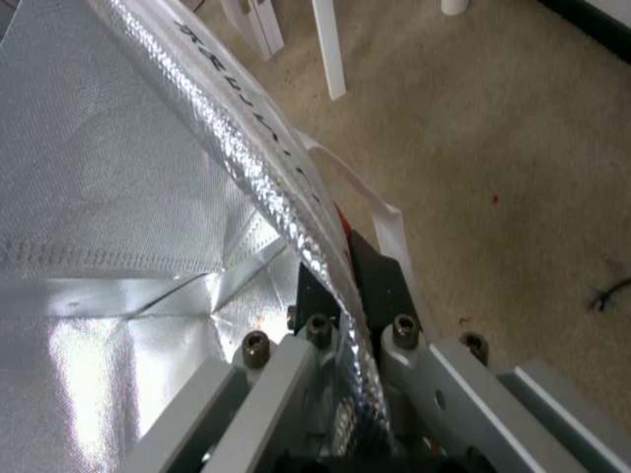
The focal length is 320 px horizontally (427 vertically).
<question>Of the spot at [447, 41] and the spot at [609, 274], is the latter farther from the camera?
Options: No | Yes</question>
<answer>No</answer>
<question>Which is further off, the spot at [591, 324] or the spot at [368, 35]?
Options: the spot at [368, 35] | the spot at [591, 324]</question>
<answer>the spot at [368, 35]</answer>
<question>Is the spot at [400, 363] nearer the camera than the spot at [585, 265], or is it the reverse?
Options: the spot at [400, 363] | the spot at [585, 265]</question>
<answer>the spot at [400, 363]</answer>
<question>I need the actual distance from the spot at [400, 363] to the spot at [431, 112], not the on-screen one.
Options: 36 centimetres | 56 centimetres | 89 centimetres | 141 centimetres</question>
<answer>89 centimetres</answer>
